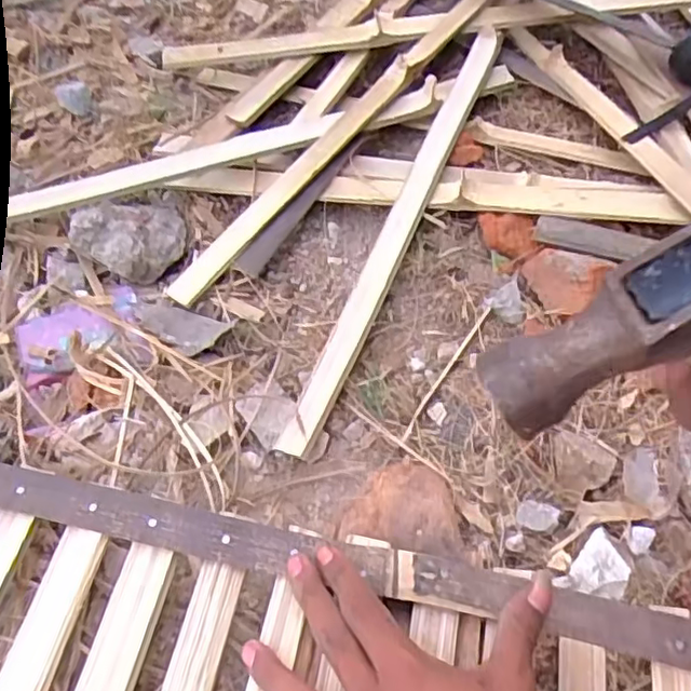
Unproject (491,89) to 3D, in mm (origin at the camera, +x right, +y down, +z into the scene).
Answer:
(139, -243, 639)

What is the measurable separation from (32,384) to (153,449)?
0.338ft

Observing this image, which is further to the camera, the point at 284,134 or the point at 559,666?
the point at 284,134

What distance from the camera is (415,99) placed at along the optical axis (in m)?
0.612

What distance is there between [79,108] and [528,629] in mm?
631

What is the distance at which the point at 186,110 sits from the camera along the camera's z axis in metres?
0.666

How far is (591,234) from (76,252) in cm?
42.0

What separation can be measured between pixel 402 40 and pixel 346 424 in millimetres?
404

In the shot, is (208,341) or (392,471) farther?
(208,341)

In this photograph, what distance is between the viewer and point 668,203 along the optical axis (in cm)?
53.1

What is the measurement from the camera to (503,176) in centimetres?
57.7

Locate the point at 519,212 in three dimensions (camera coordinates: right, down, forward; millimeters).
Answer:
(143, -109, 553)

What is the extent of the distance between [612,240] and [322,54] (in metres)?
0.341

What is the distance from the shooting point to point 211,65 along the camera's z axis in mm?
689

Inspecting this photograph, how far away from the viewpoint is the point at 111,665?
367 millimetres

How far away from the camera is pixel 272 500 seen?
1.534 ft

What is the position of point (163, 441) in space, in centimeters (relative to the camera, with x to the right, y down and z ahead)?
(-13.1, 6.9, 48.6)

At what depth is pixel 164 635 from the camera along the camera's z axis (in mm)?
426

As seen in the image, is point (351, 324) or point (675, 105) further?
point (675, 105)

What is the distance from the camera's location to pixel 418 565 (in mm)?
379

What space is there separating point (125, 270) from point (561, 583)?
39.9cm

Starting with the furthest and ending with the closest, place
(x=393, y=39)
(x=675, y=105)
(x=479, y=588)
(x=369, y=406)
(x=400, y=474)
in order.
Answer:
(x=393, y=39) → (x=675, y=105) → (x=369, y=406) → (x=400, y=474) → (x=479, y=588)

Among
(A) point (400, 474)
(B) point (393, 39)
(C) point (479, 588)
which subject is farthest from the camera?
(B) point (393, 39)
